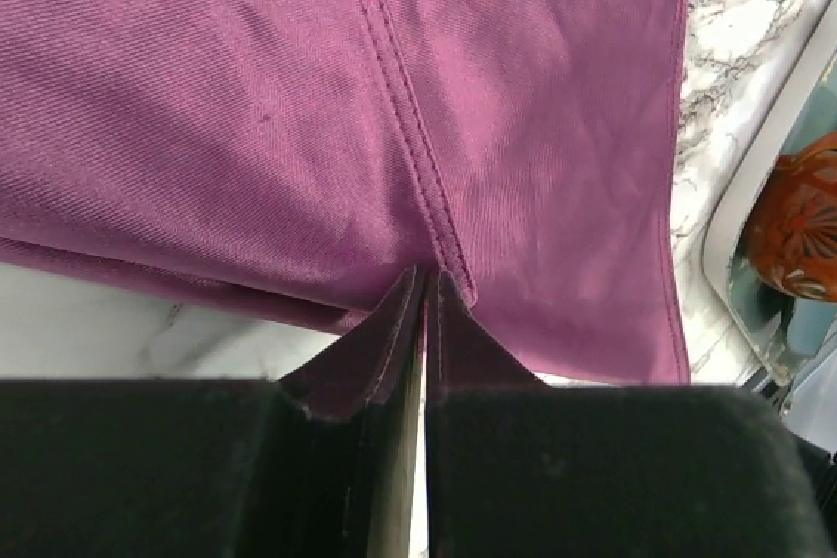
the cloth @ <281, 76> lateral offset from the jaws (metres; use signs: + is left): 0.030
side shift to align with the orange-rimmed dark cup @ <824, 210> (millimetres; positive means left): -195
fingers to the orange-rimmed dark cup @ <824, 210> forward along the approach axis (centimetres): 10.4
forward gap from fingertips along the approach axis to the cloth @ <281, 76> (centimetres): 2.0
